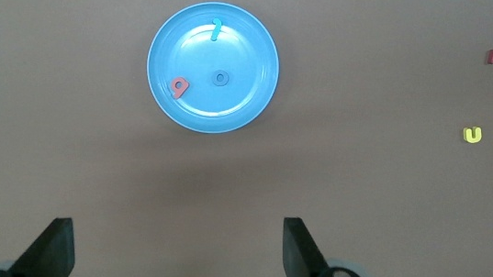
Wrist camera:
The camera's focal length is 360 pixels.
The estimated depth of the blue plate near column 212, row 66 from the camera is 55.3 centimetres.
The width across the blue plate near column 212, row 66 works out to 19.8 centimetres.
